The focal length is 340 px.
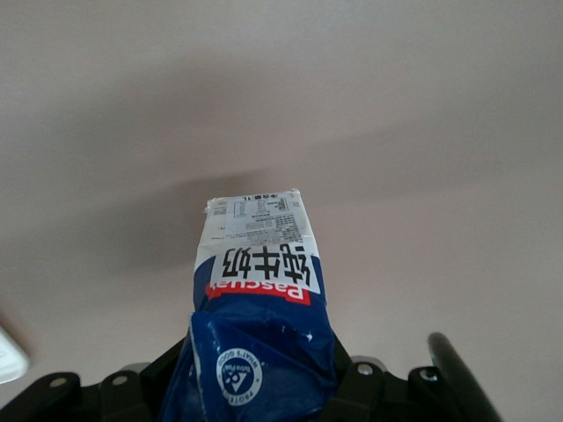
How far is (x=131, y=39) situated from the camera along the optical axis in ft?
1.04

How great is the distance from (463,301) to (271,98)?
0.40m

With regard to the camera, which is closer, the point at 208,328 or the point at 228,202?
the point at 208,328

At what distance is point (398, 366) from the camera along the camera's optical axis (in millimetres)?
554

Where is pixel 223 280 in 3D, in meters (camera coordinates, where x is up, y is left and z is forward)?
(-0.025, 0.022, 0.127)

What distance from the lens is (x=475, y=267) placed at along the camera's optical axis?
18.73 inches

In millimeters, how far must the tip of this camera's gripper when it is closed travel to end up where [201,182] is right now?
254

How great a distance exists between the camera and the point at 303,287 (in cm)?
12.4

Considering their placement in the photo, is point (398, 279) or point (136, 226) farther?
point (398, 279)

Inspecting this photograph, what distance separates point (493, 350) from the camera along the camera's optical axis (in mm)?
558

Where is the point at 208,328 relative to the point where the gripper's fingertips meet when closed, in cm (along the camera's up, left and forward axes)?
(2.5, 1.2, -6.2)

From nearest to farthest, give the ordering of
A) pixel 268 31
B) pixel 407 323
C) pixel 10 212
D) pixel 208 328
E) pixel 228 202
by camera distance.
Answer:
1. pixel 208 328
2. pixel 228 202
3. pixel 268 31
4. pixel 10 212
5. pixel 407 323

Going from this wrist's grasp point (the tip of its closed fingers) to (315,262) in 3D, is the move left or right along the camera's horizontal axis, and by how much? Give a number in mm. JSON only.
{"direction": "right", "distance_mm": 24}

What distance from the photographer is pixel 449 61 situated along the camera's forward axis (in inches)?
13.82

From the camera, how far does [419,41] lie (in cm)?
34.0

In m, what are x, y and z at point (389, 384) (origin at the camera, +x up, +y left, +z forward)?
(-0.055, -0.034, 0.107)

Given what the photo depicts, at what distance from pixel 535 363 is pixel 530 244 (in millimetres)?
262

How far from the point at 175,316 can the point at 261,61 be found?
1.129 feet

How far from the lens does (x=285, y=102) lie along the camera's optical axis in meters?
0.35

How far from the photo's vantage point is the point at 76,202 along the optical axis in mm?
383

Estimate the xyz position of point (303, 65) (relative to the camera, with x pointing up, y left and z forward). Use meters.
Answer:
(0.148, -0.020, 0.341)

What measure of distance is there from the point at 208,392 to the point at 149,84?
0.32 meters

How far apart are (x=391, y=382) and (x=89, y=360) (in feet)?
1.71

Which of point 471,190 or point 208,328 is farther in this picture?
point 471,190

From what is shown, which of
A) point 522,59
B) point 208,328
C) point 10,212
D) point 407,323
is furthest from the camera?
point 407,323

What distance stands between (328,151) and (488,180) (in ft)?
0.68

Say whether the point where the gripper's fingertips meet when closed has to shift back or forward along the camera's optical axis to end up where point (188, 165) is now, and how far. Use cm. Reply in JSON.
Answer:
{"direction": "forward", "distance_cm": 21.2}
